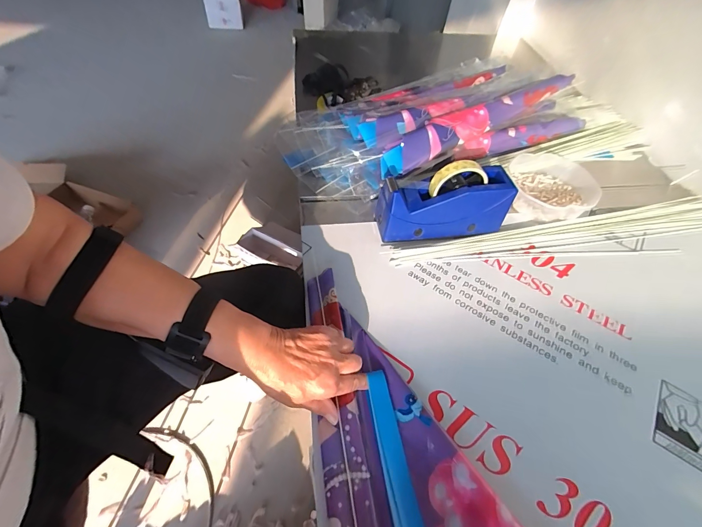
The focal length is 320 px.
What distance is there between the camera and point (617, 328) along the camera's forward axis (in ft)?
1.514

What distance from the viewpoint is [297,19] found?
7.802ft

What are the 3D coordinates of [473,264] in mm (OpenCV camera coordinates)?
(197, 1, 522)

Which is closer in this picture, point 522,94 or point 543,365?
point 543,365

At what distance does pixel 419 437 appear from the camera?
36.0cm

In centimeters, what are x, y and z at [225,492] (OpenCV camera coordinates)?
(-26.6, 48.6, 69.0)

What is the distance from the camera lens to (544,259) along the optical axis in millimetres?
530

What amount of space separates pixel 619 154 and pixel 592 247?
1.080 feet

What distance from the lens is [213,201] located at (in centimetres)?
118.9

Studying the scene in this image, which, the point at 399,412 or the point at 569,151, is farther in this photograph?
the point at 569,151

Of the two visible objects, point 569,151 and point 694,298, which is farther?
point 569,151

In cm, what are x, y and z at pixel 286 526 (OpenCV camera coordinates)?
(-13.2, 53.7, 66.3)

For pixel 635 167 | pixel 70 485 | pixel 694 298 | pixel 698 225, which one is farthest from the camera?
pixel 635 167

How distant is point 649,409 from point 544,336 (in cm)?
13.4

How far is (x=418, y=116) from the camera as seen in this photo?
58.7cm

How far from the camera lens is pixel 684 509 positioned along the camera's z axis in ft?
1.114

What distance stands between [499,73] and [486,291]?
595 millimetres

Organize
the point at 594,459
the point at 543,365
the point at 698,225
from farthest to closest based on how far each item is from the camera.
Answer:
the point at 698,225 → the point at 543,365 → the point at 594,459

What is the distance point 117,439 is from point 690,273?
829 mm

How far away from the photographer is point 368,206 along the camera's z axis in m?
0.586

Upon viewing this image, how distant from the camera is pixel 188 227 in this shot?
3.704 ft

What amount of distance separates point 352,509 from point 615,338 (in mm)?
415

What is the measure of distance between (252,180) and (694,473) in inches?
52.99
